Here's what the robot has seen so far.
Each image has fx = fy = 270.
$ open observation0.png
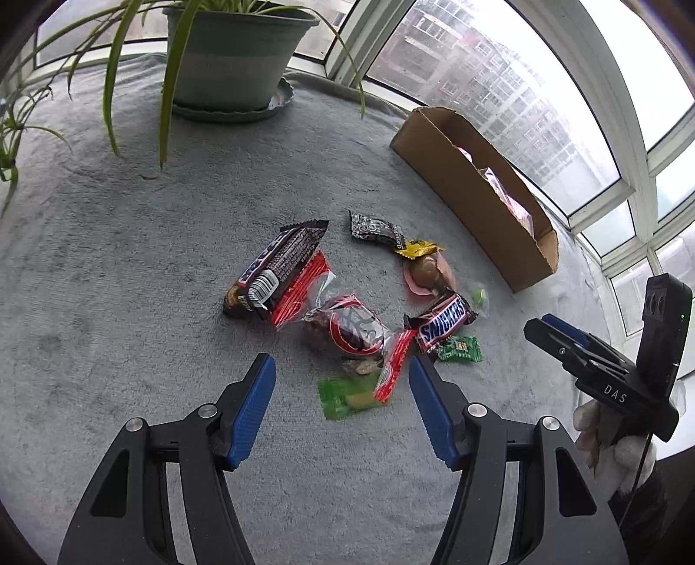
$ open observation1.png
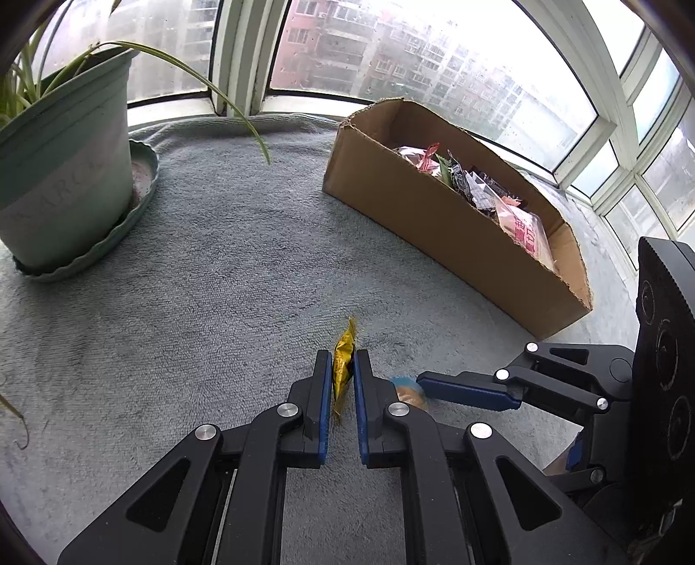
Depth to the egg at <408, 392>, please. 12.7 cm
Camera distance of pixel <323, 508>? 9.6 cm
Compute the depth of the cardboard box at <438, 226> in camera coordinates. 17.5 cm
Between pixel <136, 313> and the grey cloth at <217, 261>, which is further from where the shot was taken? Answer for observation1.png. the grey cloth at <217, 261>
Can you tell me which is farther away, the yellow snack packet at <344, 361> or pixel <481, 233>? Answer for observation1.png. pixel <481, 233>
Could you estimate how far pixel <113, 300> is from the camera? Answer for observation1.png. 11.2 cm
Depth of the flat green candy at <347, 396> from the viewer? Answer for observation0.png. 14.9 cm
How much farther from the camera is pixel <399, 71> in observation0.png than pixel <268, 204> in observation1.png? 14.6 cm
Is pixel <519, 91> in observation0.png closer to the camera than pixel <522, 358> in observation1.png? no
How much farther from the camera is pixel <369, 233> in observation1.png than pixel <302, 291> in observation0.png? 4.9 cm
